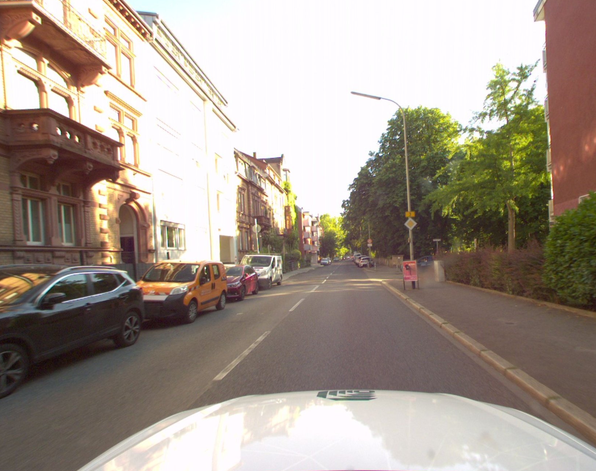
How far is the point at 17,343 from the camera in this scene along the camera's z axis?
16.8 feet

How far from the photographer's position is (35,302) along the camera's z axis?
5485 mm

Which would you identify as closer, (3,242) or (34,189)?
(3,242)

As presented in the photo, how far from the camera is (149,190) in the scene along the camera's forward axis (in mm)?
19430

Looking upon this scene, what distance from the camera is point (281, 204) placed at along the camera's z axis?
57.1 metres

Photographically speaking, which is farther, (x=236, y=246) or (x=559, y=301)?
(x=236, y=246)

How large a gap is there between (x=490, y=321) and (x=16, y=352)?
7.87 metres

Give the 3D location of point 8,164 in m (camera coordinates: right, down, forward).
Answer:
(-8.30, -2.01, 11.60)

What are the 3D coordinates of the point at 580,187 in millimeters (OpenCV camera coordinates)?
(12632, -2132, 14465)

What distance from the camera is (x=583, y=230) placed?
6487mm

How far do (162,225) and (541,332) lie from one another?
62.5 ft

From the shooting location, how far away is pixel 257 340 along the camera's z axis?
22.0 ft

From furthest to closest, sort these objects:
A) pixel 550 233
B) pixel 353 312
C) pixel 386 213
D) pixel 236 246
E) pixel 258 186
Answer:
pixel 258 186 → pixel 386 213 → pixel 236 246 → pixel 353 312 → pixel 550 233

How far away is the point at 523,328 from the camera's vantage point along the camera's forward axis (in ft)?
19.9

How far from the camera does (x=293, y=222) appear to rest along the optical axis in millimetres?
59026

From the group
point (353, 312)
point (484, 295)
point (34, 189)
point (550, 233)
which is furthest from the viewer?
point (34, 189)

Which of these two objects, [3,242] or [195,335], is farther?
[3,242]

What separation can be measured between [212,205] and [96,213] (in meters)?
12.1

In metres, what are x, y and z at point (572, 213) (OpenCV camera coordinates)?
(6.42, -0.53, 7.58)

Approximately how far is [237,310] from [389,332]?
6227 millimetres

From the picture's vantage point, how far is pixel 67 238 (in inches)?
558

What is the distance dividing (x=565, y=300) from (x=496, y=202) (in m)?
13.9

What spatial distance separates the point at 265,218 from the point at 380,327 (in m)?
32.5
